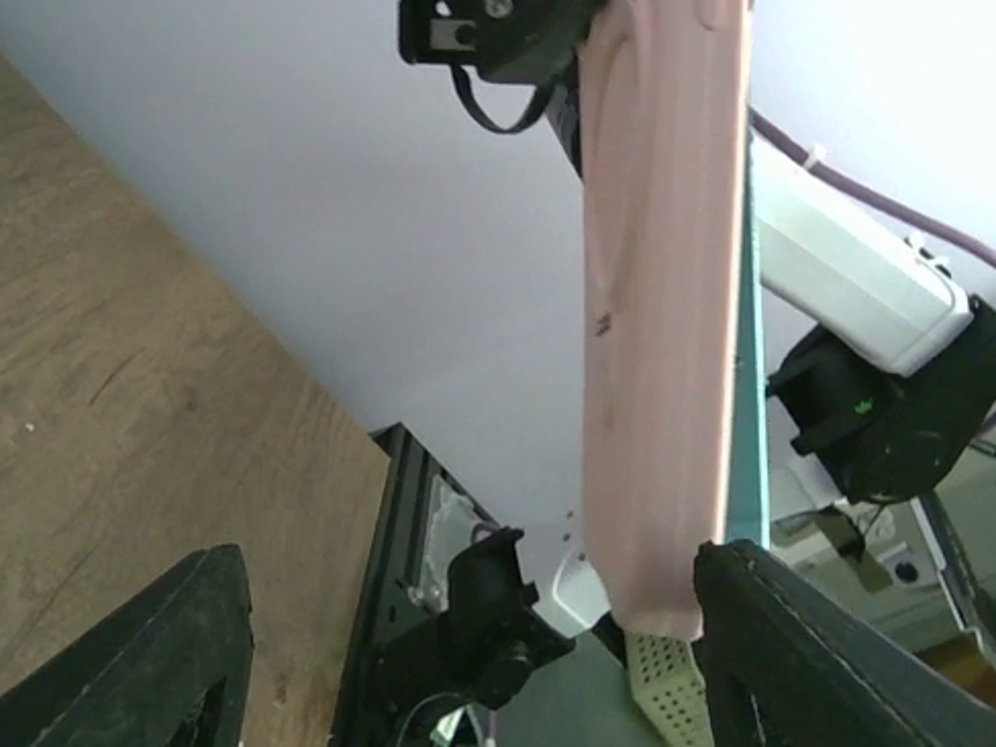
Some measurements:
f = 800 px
the pink case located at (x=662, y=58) depth along approach from the fingertips: 4.5 centimeters.
Vertical gripper aim correction toward the pink case (wrist cam): Up.
the pink case lateral position vs fingertips: 2.7 centimeters to the right.
